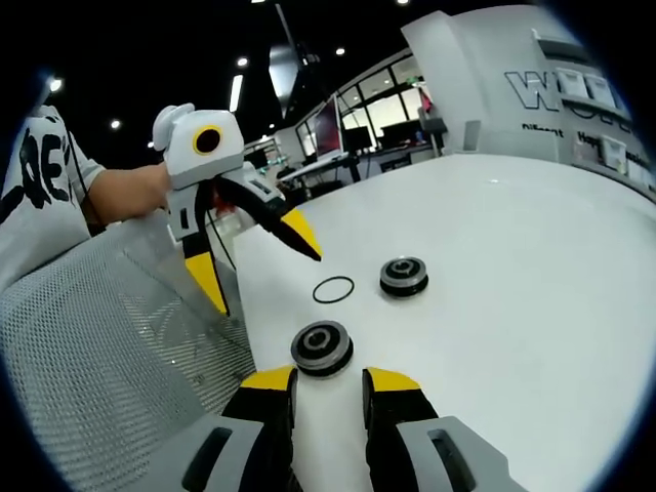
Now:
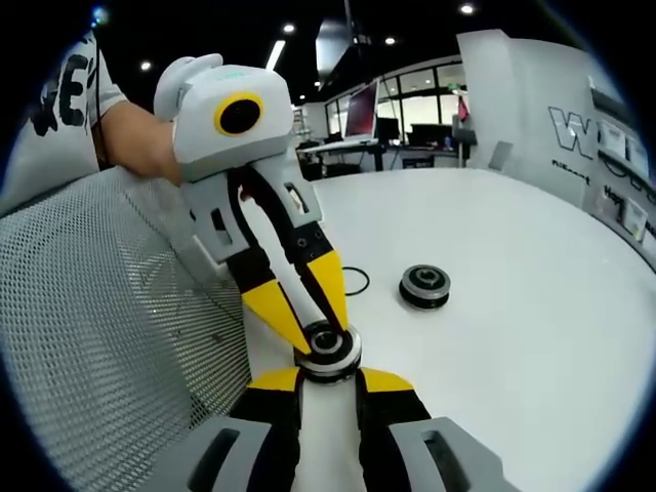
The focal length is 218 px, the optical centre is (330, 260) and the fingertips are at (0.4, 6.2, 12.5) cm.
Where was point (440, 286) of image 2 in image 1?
[416, 272]
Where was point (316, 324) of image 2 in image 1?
[308, 327]
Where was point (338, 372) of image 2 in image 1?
[330, 364]
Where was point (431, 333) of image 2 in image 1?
[414, 318]
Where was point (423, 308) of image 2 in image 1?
[405, 296]
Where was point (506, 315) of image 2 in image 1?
[490, 284]
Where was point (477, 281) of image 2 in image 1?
[455, 260]
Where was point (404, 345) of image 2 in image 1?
[391, 333]
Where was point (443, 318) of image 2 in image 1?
[425, 301]
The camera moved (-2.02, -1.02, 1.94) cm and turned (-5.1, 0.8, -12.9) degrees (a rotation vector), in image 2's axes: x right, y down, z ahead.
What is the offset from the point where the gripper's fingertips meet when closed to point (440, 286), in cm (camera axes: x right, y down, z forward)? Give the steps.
Same point in image 1: (416, 272)
Lens distortion: too large to triangulate
Depth by eye ≈ 15.5 cm
Right of the camera ≈ 8.6 cm
Down from the camera ≈ 2.1 cm
From the fingertips = (right, down, depth) - fingertips = (8.6, 2.1, 15.5) - (0.4, 6.2, 12.5) = (8.2, -4.1, 3.0) cm
Would closing now pinch that exact spot? no
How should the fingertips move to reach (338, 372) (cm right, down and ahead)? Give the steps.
Same point in image 1: (330, 364)
Lens distortion: small
With the camera's turn undone = (330, 364) rotated by (5.1, -0.8, 12.9) degrees = (307, 338)
Parallax in y = 338 - 372 = -34 px
Pixels from centre = 338 - 260 = 78 px
Depth = (focal length · move down - pixels from centre · move ahead) / parallax = (218 · (-1.02) - 78 · 1.94) / (-34) = (-222.36 - 151.32) / (-34) = -373.68 / (-34) = 11.0 cm
Right of the camera ≈ 0.5 cm
Down from the camera ≈ 6.2 cm
From the fingertips = (right, down, depth) - fingertips = (0.5, 6.2, 11.0) - (0.4, 6.2, 12.5) = (0.1, 0.0, -1.5) cm
Would closing now pinch that exact spot? yes
